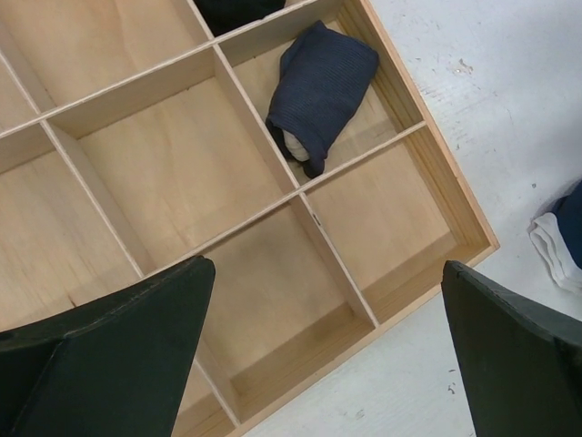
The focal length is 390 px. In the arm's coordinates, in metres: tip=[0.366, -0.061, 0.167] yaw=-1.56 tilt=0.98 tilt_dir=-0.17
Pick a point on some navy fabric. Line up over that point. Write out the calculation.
Navy fabric: at (328, 63)
Where the gripper would land: (279, 259)
Offset right in the picture ≈ 0.025 m
Offset up in the picture ≈ 0.136 m
Picture right, in the arm's axes = (cos(yaw), sin(yaw)) = (cos(-1.56), sin(-1.56)) = (0.011, -1.000)
Picture up, in the arm's axes = (-sin(yaw), cos(yaw)) = (1.000, 0.011)
Move = offset right × picture right + offset up × picture up = 0.025 × (0.011, -1.000) + 0.136 × (1.000, 0.011) = (0.136, -0.024) m
Target = tip + move = (0.366, -0.061) + (0.136, -0.024) = (0.502, -0.085) m
Distance to move = √(0.136² + (-0.024)²) = 0.138 m
Already lined up (within 0.02 m)? 0.138 ≥ 0.02, so no
